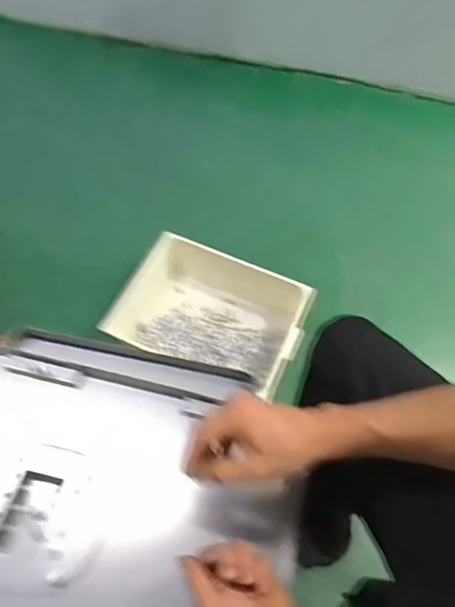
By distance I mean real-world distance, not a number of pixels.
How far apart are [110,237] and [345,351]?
45.58 inches

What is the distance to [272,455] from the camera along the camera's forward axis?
1.351ft

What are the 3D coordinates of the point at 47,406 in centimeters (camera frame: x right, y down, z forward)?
(-22.3, 12.7, 59.1)

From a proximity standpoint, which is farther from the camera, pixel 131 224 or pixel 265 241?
pixel 265 241

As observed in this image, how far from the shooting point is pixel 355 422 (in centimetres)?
41.9

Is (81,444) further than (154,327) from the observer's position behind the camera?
No

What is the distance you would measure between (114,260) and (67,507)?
107.1 centimetres

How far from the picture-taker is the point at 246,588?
0.451 meters

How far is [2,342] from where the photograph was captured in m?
0.641

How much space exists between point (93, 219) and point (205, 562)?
1.273m

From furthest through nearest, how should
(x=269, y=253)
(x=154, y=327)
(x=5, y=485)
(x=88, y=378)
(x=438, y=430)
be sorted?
(x=269, y=253)
(x=154, y=327)
(x=88, y=378)
(x=5, y=485)
(x=438, y=430)

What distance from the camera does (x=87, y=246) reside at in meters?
1.497

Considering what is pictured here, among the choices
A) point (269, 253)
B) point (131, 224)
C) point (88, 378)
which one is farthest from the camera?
point (269, 253)

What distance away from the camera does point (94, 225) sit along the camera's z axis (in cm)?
153.3

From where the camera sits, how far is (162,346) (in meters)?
1.036

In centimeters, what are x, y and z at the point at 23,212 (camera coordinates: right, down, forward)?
(-61.5, -27.4, 143.7)

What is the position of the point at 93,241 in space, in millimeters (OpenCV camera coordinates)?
(-431, -200, 1526)

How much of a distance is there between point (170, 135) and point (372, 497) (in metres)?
1.309

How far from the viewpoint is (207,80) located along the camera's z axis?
5.107 feet

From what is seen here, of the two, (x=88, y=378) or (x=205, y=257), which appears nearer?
(x=88, y=378)

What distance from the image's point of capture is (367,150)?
1593 mm

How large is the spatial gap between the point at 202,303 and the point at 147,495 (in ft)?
1.961

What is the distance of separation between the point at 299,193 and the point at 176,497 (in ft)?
4.387
